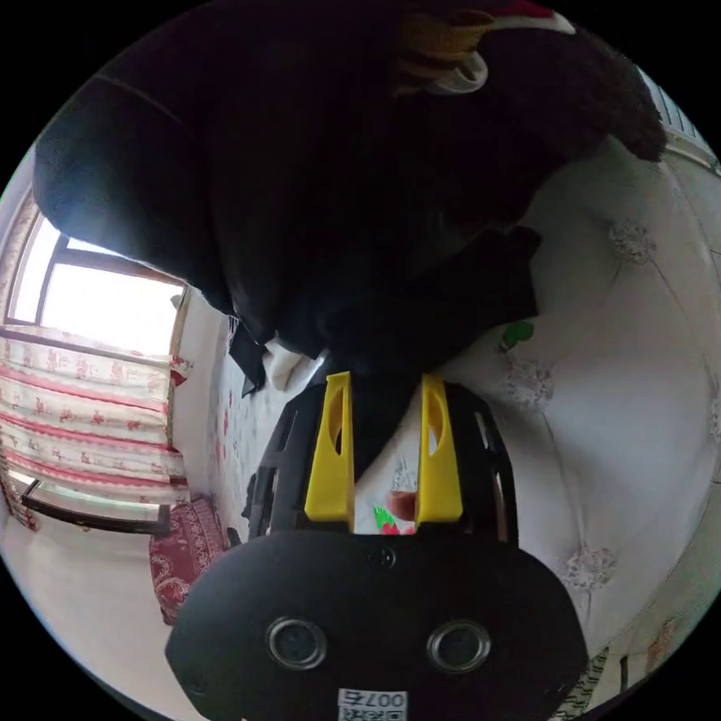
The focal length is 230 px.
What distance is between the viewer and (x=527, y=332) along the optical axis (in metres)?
0.137

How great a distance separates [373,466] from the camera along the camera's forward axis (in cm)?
22.5

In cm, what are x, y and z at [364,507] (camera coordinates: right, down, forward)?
(0.3, 16.5, 22.4)

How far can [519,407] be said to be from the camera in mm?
133

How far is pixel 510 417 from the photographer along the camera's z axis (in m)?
0.137

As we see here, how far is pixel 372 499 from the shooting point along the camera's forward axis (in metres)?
0.218

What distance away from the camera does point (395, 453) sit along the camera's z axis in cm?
20.8

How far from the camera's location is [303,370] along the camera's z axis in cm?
40.2

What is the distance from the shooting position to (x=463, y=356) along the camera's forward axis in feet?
0.565

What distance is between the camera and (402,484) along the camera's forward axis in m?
0.195
